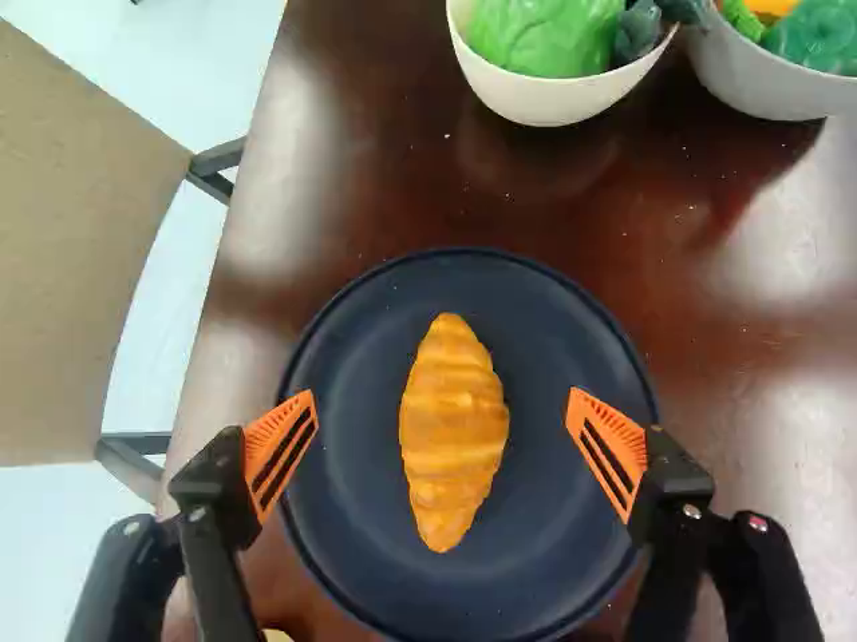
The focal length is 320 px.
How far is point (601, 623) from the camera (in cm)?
18.9
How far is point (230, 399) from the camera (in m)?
0.251
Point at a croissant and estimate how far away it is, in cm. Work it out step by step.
Pixel: (453, 430)
Opposite edges: (453, 314), (453, 546)
Size in the image = 546 − 314 = 232 px
True size ≈ 14.0 cm
Distance = focal length × true size / size in the image = 320 × 14.0 / 232 = 19.3 cm
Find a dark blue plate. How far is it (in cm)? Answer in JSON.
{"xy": [537, 569], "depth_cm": 19.6}
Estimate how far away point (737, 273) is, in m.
0.226
